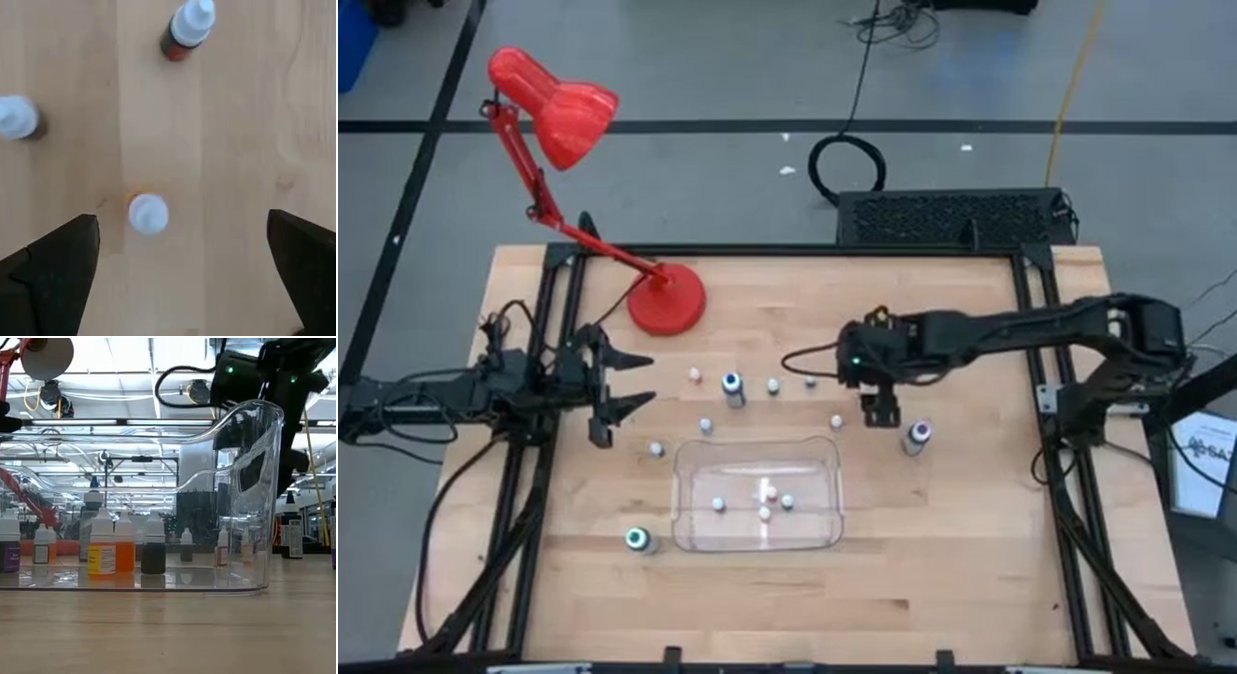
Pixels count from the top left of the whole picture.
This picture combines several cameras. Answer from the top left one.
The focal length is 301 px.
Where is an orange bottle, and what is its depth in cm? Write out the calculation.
Position in the image: (149, 214)
Edges: (148, 193), (148, 234)
Apparent size = 234 - 193 = 41 px
Real size ≈ 1.8 cm
Depth = focal length * real size / apparent size = 301 * 1.8 / 41 = 13.2 cm
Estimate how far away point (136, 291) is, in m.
0.174
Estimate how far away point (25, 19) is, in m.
0.158
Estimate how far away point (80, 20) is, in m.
0.164
